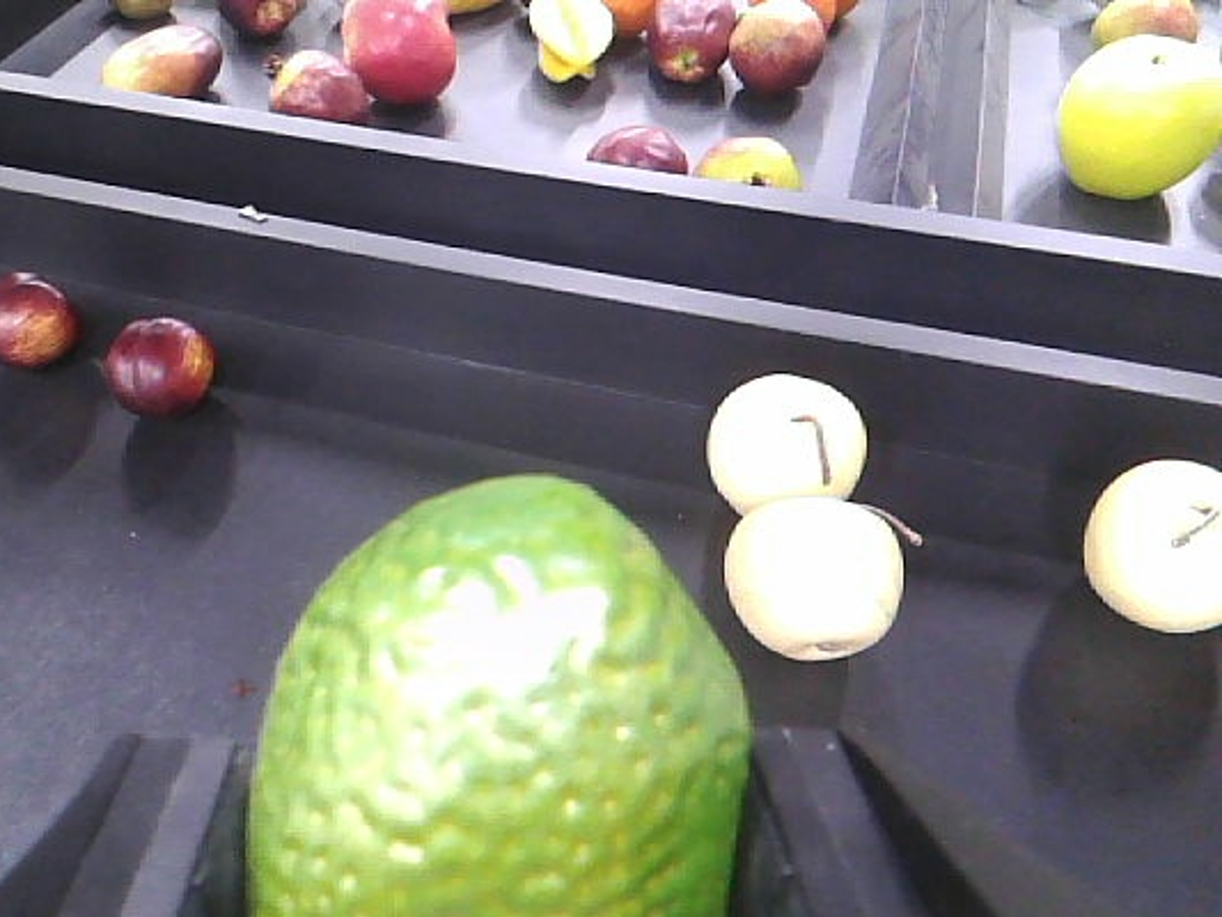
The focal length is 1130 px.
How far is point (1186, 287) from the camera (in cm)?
67.5
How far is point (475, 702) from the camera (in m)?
0.100
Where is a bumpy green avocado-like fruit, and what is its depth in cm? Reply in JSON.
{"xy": [496, 789], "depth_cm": 9.9}
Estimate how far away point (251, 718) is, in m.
0.558
